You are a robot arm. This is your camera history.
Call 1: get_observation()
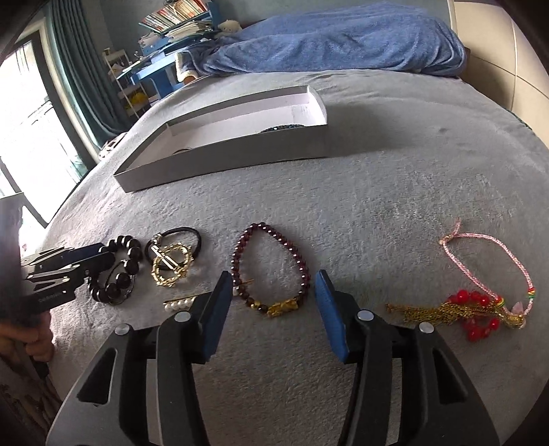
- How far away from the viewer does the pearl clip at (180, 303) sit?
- Looks like 12.9 cm.
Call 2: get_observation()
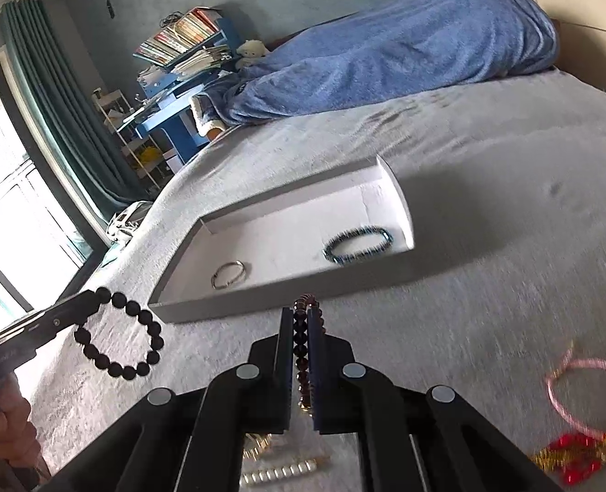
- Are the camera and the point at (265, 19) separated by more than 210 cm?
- no
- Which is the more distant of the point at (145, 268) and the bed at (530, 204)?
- The point at (145, 268) is further away.
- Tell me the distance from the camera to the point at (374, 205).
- It's 32.7 cm away.
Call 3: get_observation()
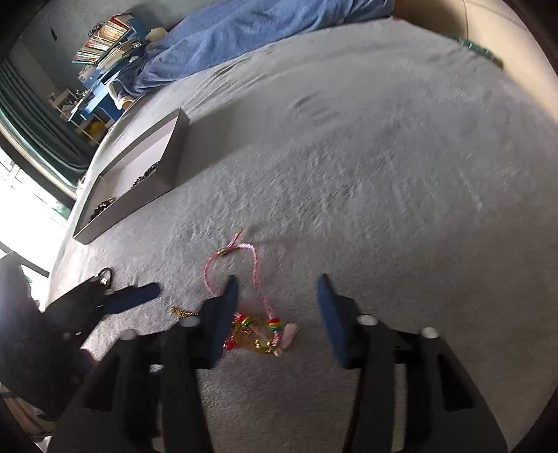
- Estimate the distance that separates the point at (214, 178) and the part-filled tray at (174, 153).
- Estimated: 10.2 cm.
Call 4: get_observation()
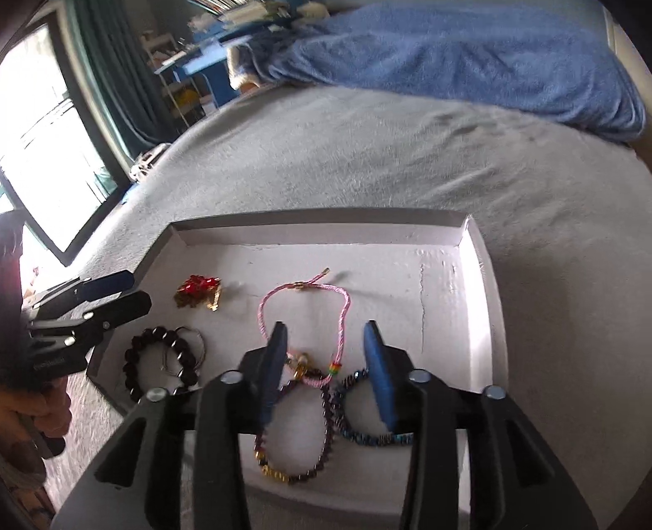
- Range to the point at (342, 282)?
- Close to 19.0 cm.
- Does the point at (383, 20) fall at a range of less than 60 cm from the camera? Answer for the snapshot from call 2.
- no
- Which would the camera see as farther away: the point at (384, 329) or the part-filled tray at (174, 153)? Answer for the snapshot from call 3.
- It's the part-filled tray at (174, 153).
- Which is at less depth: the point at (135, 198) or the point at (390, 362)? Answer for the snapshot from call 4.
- It looks like the point at (390, 362) is nearer.
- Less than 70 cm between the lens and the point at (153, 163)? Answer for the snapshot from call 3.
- yes
